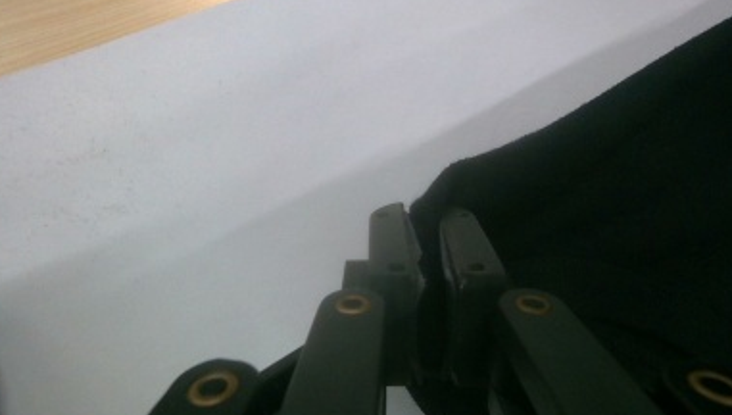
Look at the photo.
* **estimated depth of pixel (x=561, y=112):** 7.5 inches.
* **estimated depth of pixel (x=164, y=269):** 5.8 inches.
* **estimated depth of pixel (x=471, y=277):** 3.0 inches.
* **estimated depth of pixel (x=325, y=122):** 7.1 inches.
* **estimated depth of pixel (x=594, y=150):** 6.4 inches.
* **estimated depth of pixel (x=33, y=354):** 5.2 inches.
